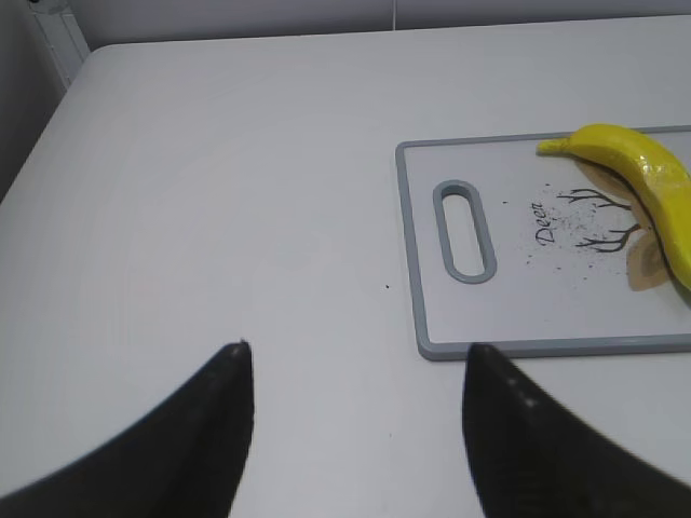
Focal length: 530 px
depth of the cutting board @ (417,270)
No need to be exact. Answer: about 41 centimeters
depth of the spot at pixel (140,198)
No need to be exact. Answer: about 48 centimeters
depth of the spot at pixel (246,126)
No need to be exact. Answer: about 54 centimeters
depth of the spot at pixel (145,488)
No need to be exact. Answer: about 8 centimeters
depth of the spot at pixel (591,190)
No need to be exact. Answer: about 45 centimeters
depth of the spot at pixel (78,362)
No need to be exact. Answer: about 38 centimeters
